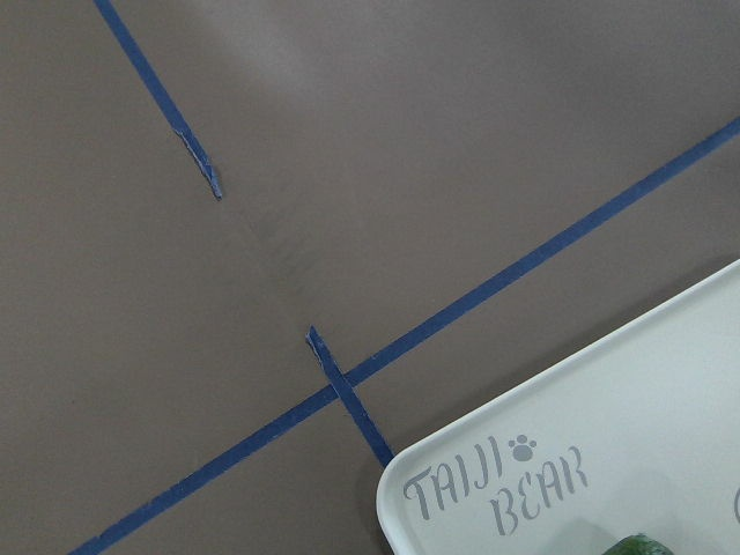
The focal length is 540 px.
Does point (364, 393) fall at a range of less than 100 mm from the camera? no
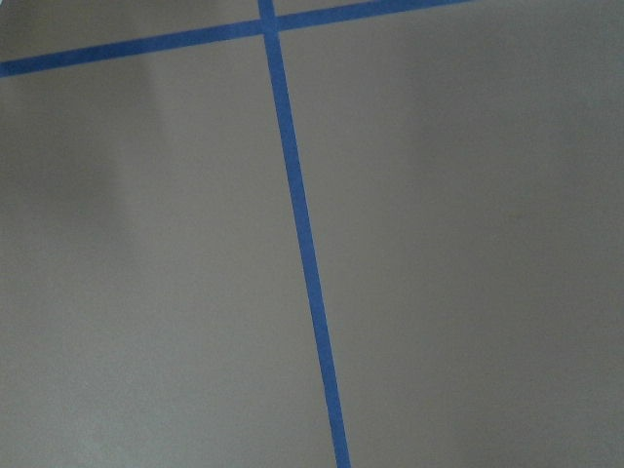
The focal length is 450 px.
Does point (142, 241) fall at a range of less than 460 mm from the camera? yes
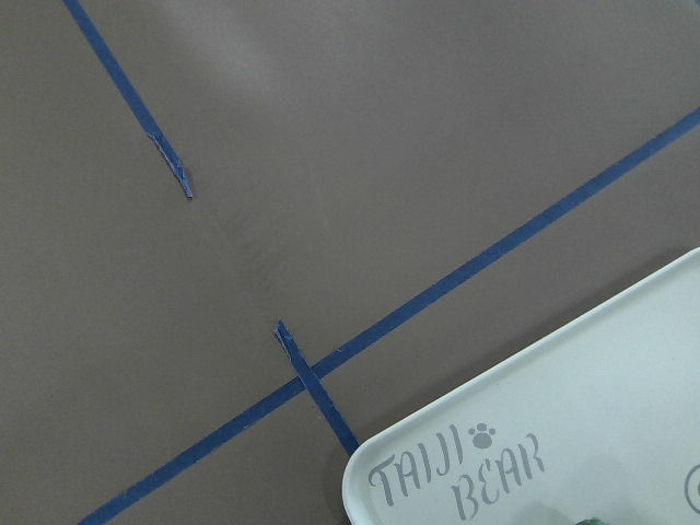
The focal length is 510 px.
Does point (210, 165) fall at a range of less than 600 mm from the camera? yes
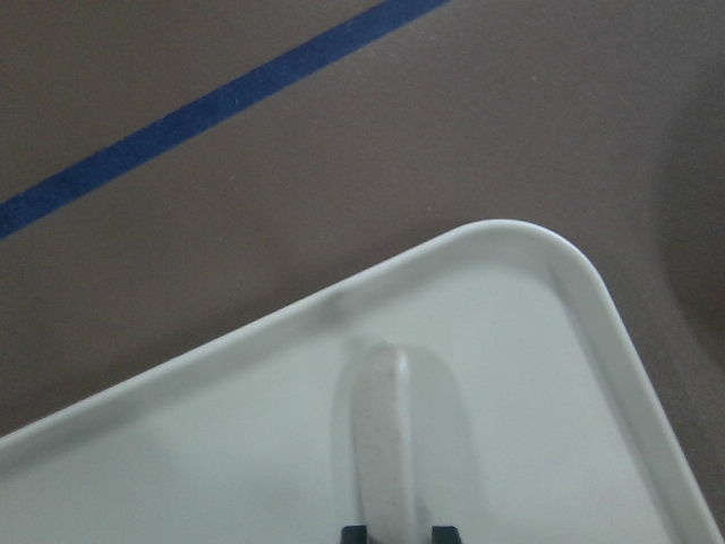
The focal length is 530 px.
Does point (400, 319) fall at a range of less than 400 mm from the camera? yes
